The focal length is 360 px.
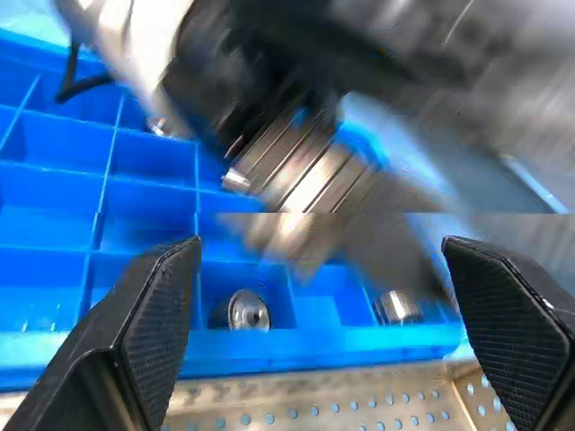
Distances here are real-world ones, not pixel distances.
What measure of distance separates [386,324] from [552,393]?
191 millimetres

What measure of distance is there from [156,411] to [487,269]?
0.076 metres

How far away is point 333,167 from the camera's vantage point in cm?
9.4

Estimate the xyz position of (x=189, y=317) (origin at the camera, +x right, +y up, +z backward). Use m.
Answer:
(-0.024, -0.026, -0.089)

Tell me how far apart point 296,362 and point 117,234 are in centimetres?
13.5

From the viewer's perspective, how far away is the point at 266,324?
0.201m

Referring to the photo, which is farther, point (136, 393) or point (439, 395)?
point (439, 395)

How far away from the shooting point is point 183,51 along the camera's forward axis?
0.088 meters

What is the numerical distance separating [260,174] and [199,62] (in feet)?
0.102

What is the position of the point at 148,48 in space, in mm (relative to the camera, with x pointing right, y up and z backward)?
(-33, 42, -88)

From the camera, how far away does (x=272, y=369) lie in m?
0.172

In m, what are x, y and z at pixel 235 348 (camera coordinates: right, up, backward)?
(-0.021, -0.060, -0.159)

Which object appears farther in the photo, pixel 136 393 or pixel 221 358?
pixel 221 358

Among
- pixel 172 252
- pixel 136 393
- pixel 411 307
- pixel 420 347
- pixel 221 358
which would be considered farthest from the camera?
pixel 411 307

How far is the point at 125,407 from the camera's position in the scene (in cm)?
6.0

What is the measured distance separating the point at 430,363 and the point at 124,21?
0.239 m

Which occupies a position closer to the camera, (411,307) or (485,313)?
(485,313)

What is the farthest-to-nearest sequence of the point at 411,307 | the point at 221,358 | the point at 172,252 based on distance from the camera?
1. the point at 411,307
2. the point at 221,358
3. the point at 172,252

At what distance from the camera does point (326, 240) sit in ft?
0.300

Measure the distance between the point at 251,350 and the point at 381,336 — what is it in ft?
0.256

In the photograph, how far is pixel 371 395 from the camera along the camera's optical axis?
0.233 metres

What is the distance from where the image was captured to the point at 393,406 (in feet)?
0.771

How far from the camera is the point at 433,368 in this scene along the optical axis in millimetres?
241
